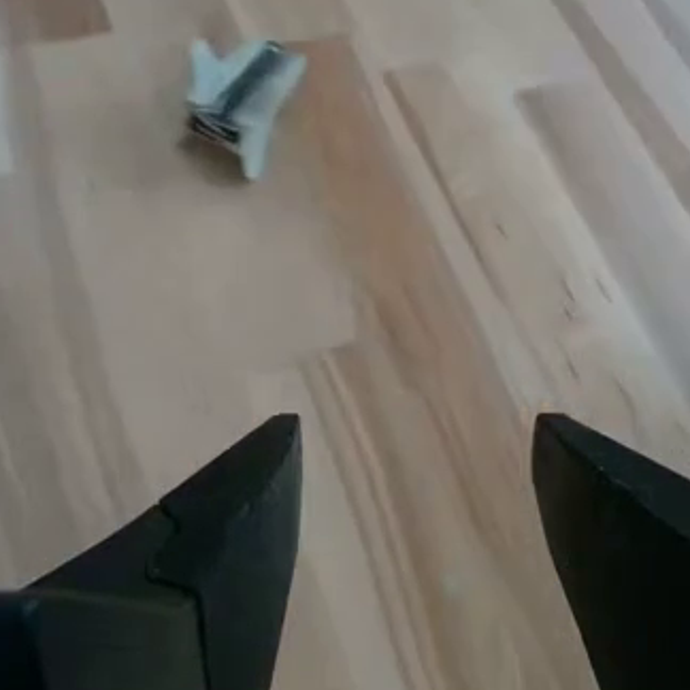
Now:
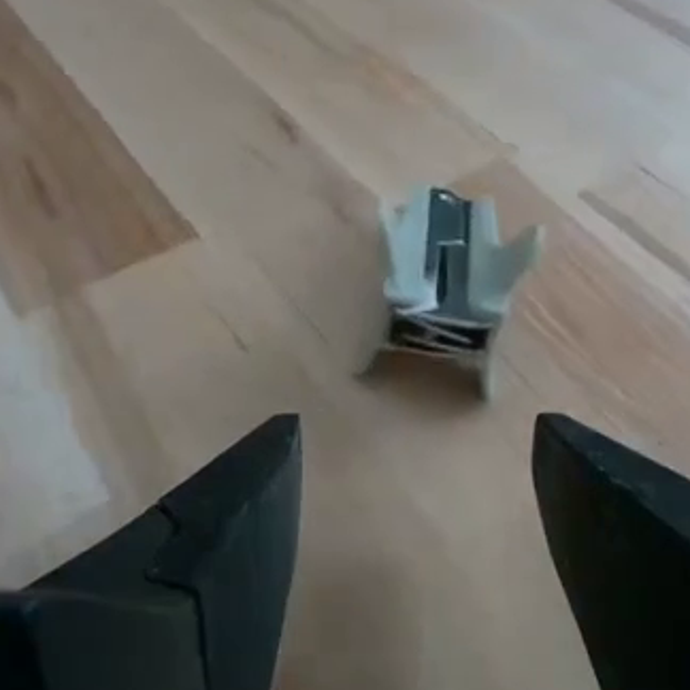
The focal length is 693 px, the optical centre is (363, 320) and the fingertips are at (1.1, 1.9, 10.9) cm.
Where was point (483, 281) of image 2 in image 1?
[249, 104]
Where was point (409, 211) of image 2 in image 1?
[238, 52]
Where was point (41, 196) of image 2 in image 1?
out of view
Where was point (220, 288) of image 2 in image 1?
[114, 68]
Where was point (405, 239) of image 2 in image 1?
[220, 67]
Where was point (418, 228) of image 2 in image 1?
[237, 63]
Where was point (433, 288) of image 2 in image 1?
[224, 101]
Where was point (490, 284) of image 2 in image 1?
[254, 109]
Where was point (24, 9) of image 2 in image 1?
out of view
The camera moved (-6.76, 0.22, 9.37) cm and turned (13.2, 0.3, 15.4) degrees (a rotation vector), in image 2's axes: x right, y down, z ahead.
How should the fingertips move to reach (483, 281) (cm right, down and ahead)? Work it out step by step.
Same point in image 1: (249, 104)
Lens distortion: small
With the camera's turn undone = (249, 104) rotated by (-13.2, -0.3, -15.4) degrees = (219, 305)
Shift in x = 219 - 483 = -264 px
Pixels from centre = 219 - 363 = -144 px
Depth = (focal length * move right - pixels from centre * move ahead) / shift = (693 * (-6.76) - (-144) * 9.37) / (-264) = (-4684.68 - (-1349.28)) / (-264) = -3335.4 / (-264) = 12.6 cm
Right of the camera = (x - centre x) * depth / focal length = (483 - 363) * 12.6 / 693 = 2.2 cm
Down from the camera = (y - centre y) * depth / focal length = (281 - 320) * 12.6 / 693 = -0.7 cm
Offset = (right, down, depth) - fingertips = (2.2, -0.7, 12.6) - (1.1, 1.9, 10.9) = (1.1, -2.6, 1.7) cm
Between the fingers? no
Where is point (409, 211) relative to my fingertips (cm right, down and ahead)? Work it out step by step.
Same point in image 1: (238, 52)
Lens distortion: small
With the camera's turn undone = (238, 52) rotated by (-13.2, -0.3, -15.4) degrees = (198, 261)
Shift in x = 198 - 409 = -211 px
Pixels from centre = 198 - 363 = -165 px
Depth = (focal length * move right - pixels from centre * move ahead) / shift = (693 * (-6.76) - (-165) * 9.37) / (-211) = (-4684.68 - (-1546.05)) / (-211) = -3138.63 / (-211) = 14.9 cm
Right of the camera = (x - centre x) * depth / focal length = (409 - 363) * 14.9 / 693 = 1.0 cm
Down from the camera = (y - centre y) * depth / focal length = (211 - 320) * 14.9 / 693 = -2.3 cm
Offset = (right, down, depth) - fingertips = (1.0, -2.3, 14.9) - (1.1, 1.9, 10.9) = (-0.1, -4.2, 4.0) cm
Between the fingers? no
